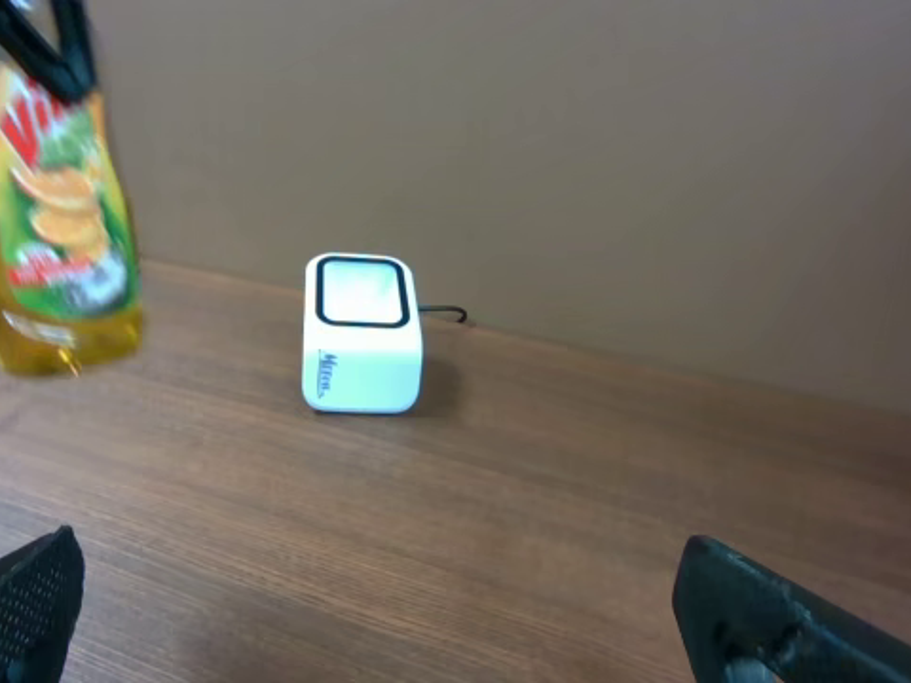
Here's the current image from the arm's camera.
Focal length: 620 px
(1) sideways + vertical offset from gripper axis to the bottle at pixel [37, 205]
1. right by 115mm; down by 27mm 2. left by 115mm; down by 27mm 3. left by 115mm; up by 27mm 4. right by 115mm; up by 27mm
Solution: 3
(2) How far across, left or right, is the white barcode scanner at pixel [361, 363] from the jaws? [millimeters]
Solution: left by 15mm
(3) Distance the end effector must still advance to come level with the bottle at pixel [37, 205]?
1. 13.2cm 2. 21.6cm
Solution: 1
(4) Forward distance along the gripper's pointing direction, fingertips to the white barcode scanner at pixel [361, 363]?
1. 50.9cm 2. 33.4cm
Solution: 2
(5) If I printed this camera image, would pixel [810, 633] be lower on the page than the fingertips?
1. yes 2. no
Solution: 1
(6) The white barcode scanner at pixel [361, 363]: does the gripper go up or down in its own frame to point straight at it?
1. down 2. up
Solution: 1
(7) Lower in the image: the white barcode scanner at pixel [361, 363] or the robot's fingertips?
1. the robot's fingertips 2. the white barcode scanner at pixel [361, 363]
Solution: 1
